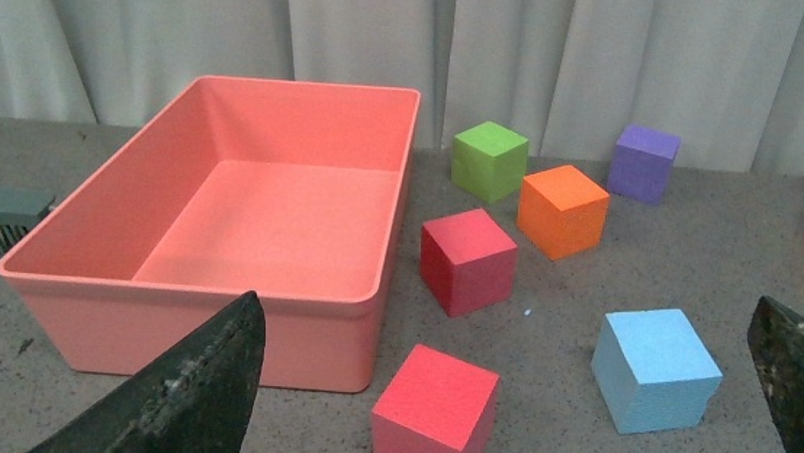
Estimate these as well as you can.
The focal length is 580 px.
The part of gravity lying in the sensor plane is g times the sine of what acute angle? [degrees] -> 55
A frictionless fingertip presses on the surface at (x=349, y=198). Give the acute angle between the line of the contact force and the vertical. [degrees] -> 1
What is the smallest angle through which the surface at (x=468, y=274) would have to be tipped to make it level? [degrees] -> 87
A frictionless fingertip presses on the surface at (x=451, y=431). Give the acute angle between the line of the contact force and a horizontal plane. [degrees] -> 86
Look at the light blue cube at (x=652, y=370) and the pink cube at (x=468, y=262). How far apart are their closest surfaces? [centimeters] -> 9
